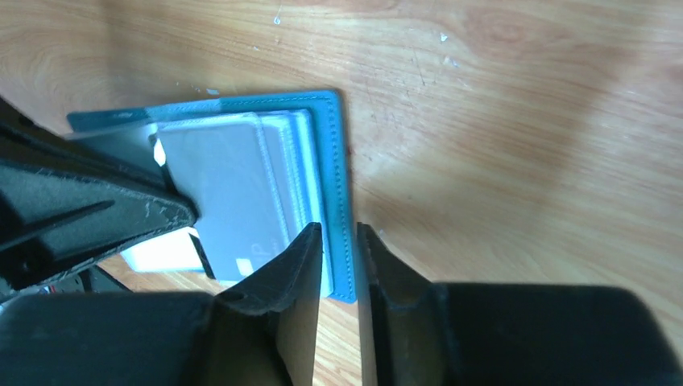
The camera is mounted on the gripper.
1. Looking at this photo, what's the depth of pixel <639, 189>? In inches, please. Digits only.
3.9
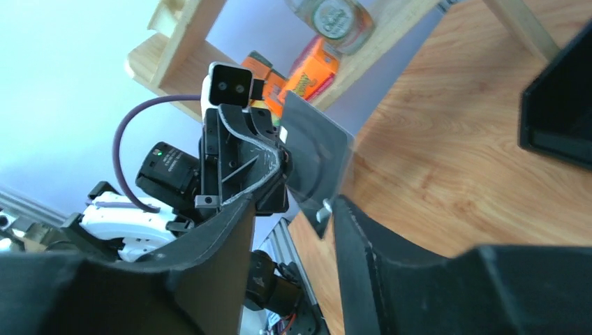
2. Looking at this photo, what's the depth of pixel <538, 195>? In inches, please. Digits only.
12.8
